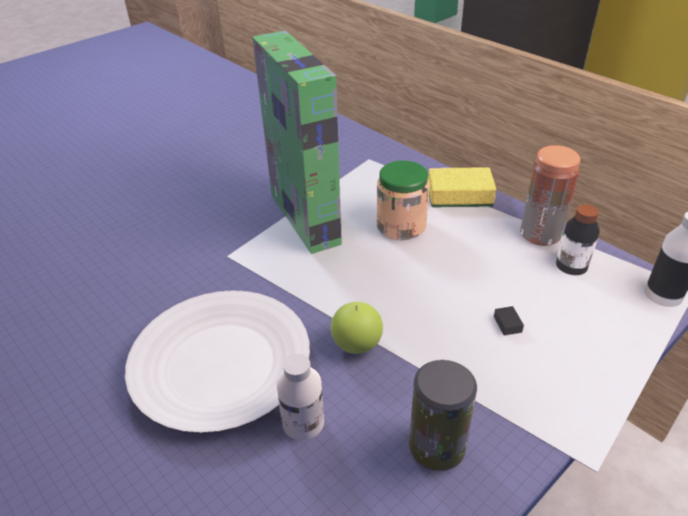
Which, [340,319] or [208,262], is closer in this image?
[340,319]

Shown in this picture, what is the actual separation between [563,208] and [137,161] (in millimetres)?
819

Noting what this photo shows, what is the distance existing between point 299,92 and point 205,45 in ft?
5.209

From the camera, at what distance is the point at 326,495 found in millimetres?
667

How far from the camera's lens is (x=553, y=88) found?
1.227 m

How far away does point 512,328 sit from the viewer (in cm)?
83.2

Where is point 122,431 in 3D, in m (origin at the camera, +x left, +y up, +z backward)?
(0.270, -0.211, -0.737)

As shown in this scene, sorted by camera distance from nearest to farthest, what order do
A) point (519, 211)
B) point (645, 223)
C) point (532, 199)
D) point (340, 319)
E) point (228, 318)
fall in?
1. point (340, 319)
2. point (228, 318)
3. point (532, 199)
4. point (519, 211)
5. point (645, 223)

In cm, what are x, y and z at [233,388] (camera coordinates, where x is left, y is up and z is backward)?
(14.2, -16.8, -77.8)

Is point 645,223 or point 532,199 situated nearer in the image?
point 532,199

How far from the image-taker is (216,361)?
0.812 metres

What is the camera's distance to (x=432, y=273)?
939 mm

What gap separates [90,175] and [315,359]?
0.659m

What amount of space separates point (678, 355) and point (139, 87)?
1.390 meters

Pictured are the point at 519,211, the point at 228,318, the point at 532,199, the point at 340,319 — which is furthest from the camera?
the point at 519,211

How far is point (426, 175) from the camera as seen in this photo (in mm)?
955

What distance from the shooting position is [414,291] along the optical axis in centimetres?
90.9

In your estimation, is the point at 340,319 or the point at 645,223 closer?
the point at 340,319

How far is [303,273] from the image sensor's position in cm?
94.6

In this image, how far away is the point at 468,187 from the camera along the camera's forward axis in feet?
3.452

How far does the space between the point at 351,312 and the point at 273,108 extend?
0.356 metres

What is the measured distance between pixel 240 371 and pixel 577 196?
0.863 meters

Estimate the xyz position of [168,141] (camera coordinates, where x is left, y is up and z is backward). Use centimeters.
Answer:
(37.3, 24.7, -128.1)
